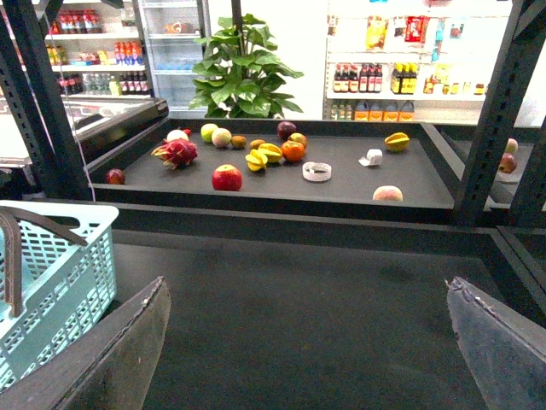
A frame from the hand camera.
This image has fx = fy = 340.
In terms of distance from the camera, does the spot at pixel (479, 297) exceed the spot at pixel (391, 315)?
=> no
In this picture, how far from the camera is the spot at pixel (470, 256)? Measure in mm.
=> 773
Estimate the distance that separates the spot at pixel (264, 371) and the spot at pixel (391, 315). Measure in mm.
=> 261
